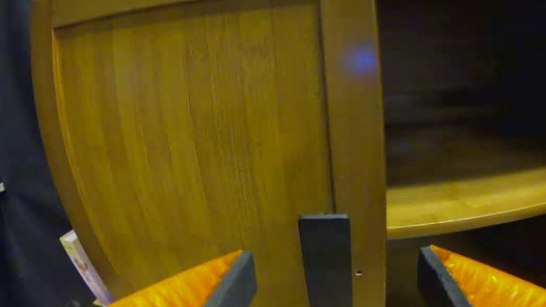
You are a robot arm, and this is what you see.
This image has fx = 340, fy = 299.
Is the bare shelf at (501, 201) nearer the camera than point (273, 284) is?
Yes

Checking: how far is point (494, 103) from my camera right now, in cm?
49.8 cm

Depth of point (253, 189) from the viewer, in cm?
24.0 cm

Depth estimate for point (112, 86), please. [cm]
23.0 cm

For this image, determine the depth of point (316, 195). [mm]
234 mm

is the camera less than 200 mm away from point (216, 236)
No

